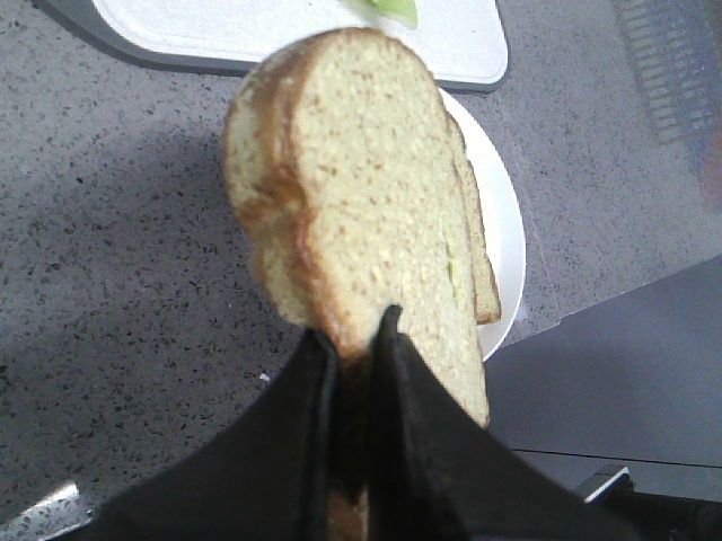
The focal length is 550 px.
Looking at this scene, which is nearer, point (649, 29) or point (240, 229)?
point (240, 229)

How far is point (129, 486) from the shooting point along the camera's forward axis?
21.8 cm

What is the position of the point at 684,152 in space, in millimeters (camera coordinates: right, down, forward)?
(348, -100, 603)

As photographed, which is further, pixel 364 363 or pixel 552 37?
pixel 552 37

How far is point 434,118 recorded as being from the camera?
157 millimetres

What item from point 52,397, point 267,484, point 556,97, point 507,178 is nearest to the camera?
point 267,484

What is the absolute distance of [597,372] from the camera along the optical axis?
3.656ft

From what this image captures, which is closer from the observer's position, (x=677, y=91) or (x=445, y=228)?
(x=445, y=228)

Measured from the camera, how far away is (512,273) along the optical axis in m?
0.362

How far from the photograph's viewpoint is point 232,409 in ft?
0.816

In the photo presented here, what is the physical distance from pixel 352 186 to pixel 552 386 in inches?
47.36

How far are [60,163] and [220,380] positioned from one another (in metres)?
0.114

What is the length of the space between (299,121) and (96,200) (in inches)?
6.34

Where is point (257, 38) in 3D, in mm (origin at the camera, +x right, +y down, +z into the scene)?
(-55, -110, 295)

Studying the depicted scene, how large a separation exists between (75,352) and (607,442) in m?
1.169

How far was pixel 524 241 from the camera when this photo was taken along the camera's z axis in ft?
1.205

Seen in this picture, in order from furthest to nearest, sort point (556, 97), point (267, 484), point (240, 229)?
1. point (556, 97)
2. point (240, 229)
3. point (267, 484)

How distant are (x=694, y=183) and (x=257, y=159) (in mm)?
623

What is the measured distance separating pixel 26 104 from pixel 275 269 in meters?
0.176

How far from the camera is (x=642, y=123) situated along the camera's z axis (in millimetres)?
560

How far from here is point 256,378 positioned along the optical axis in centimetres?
25.8

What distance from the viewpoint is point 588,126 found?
19.47 inches

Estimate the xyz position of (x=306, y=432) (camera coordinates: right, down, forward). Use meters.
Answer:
(-0.008, 0.026, 0.077)
